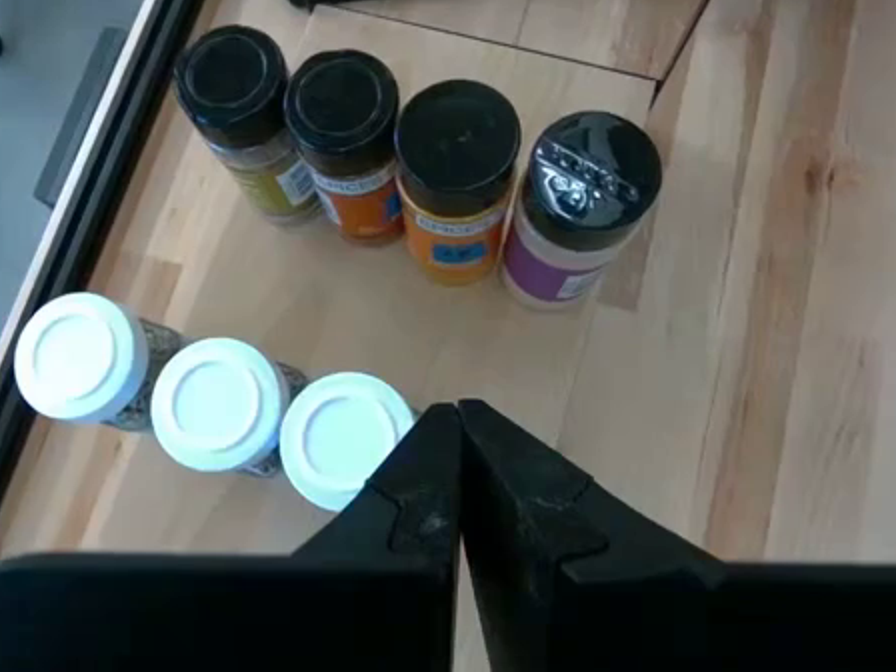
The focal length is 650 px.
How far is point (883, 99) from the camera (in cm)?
37.6
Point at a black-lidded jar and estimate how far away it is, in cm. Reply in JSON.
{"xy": [233, 73], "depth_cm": 24.7}
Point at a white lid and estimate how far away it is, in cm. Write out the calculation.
Pixel: (349, 421)
Edges: (294, 485), (378, 381)
Size in the image = √((378 - 294)² + (485 - 381)²) = 134 px
Physical size ≈ 4.3 cm
Depth = focal length · physical size / size in the image = 650 · 4.3 / 134 = 20.9 cm
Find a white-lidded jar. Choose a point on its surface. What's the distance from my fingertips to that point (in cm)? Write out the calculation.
Where the fingertips would meet: pixel (450, 430), depth ≈ 11.0 cm
White-lidded jar: pixel (229, 391), depth ≈ 21.6 cm
Ahead = object depth - fingertip depth = 21.6 - 11.0 = 10.6 cm
Right of the fingertips ≈ -6.4 cm
Down from the fingertips ≈ 0.6 cm
Total distance = √(ahead² + right² + down²) = √(10.6² + (-6.4)² + 0.6²) = 12.4 cm
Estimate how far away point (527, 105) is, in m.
0.347
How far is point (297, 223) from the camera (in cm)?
33.8
